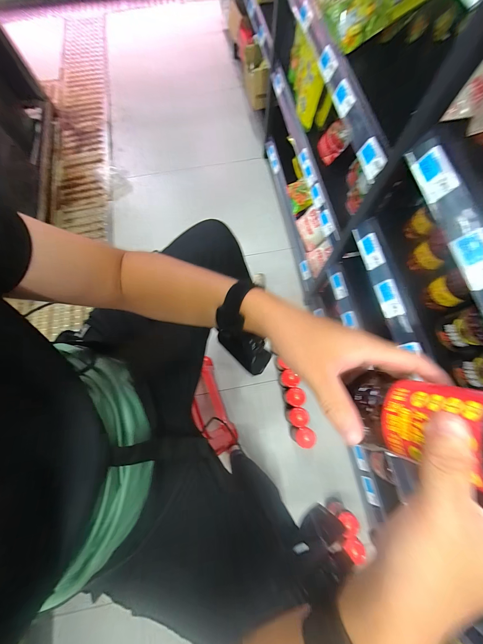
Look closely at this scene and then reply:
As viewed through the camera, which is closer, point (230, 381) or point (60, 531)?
point (60, 531)

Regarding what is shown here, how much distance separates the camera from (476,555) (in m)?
0.131

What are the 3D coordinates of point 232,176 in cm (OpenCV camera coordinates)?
(-5.2, -80.6, 136.0)

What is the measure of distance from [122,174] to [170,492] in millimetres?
1643

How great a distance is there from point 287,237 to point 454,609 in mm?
1249

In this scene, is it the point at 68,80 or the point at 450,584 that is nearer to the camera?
the point at 450,584

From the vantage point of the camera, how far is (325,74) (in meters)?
0.631

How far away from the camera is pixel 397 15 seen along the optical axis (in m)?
0.547

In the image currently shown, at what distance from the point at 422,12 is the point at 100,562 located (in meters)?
1.186

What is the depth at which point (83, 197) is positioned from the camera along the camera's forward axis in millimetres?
1360

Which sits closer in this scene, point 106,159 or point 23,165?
point 23,165

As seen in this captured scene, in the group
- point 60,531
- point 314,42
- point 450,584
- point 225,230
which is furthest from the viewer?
point 314,42

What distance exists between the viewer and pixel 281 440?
3.068 ft

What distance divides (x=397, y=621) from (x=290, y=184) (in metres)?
1.325

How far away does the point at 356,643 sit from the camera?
5.86 inches

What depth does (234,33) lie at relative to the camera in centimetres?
159.3

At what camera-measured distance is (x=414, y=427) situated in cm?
16.2

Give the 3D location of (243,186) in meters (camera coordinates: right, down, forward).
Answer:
(0.014, -0.745, 1.352)

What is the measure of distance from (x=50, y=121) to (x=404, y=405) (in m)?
2.339

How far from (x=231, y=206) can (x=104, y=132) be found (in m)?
0.975

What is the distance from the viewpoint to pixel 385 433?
17.9 cm

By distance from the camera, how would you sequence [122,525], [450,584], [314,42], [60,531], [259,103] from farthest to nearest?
[259,103] → [314,42] → [122,525] → [60,531] → [450,584]

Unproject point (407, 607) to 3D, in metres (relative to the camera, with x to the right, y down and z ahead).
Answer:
(0.094, 0.161, 0.138)
